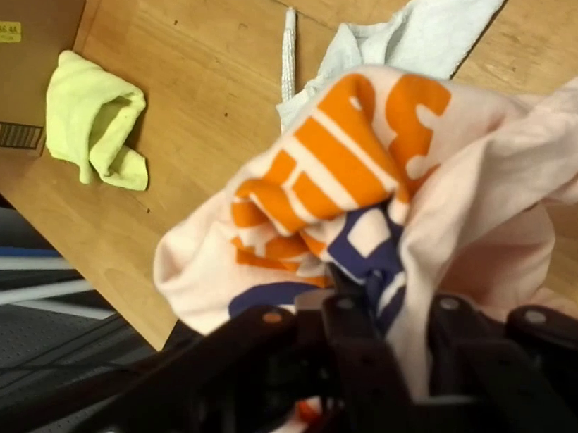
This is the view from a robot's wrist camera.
Query: So how far away from us is point (195, 98) in this picture (cm)?
Result: The distance from the camera to point (195, 98) is 64.4 cm.
Query: So how far away from us is point (35, 280) in this picture (cm)?
Result: The distance from the camera to point (35, 280) is 136.8 cm.
Query: So how far away from us is point (301, 376) in this picture (cm)?
Result: The distance from the camera to point (301, 376) is 12.2 cm.
Query: So how far away from us is point (38, 110) in this picture (cm)?
Result: The distance from the camera to point (38, 110) is 74.8 cm.
Query: So how far away from us is point (332, 27) in this picture (cm)?
Result: The distance from the camera to point (332, 27) is 55.3 cm.
Query: So how far away from us is point (53, 323) in this picture (cm)?
Result: The distance from the camera to point (53, 323) is 131.8 cm.
